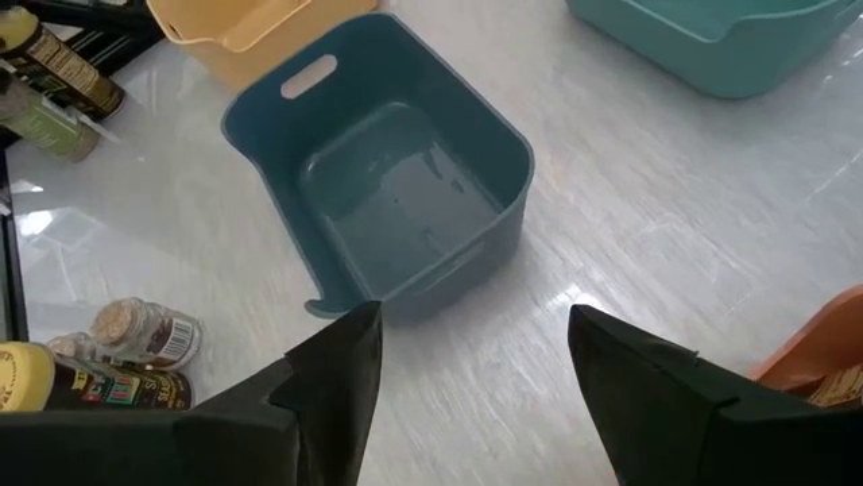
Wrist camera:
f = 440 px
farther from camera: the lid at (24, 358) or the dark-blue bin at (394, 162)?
dark-blue bin
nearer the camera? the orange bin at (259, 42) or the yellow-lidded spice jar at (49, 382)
yellow-lidded spice jar
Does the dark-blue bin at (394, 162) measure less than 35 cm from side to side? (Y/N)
Y
